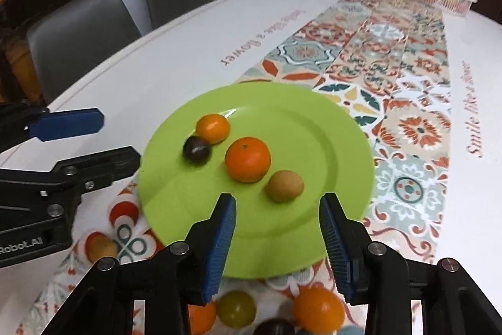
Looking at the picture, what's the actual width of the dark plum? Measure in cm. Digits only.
2.8
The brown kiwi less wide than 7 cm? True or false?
true
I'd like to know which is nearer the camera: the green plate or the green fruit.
green fruit
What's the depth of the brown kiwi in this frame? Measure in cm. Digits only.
20.0
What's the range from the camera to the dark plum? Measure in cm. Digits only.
22.8
